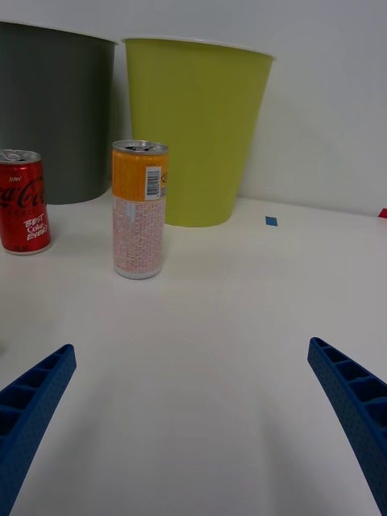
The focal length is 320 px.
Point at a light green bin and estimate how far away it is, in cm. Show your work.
Pixel: (197, 130)
Edges: (178, 225), (199, 42)
Span in the image = sqrt((199 - 178)**2 + (225 - 42)**2) = 184 px
Physical span ~ 22.6 cm
Depth = focal length * physical span / span in the image = 320 * 22.6 / 184 = 39.3 cm
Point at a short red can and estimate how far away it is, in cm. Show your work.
Pixel: (22, 202)
Edges: (25, 151), (25, 253)
Span in the image = 253 - 151 = 102 px
Physical span ~ 11.0 cm
Depth = focal length * physical span / span in the image = 320 * 11.0 / 102 = 34.5 cm
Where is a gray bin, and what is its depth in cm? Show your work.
Pixel: (52, 114)
Edges: (49, 204), (57, 31)
Span in the image = sqrt((57 - 49)**2 + (204 - 31)**2) = 173 px
Physical span ~ 22.7 cm
Depth = focal length * physical span / span in the image = 320 * 22.7 / 173 = 42.0 cm
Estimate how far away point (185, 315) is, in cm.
29.5
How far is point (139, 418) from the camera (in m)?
0.20
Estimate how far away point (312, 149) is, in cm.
56.9
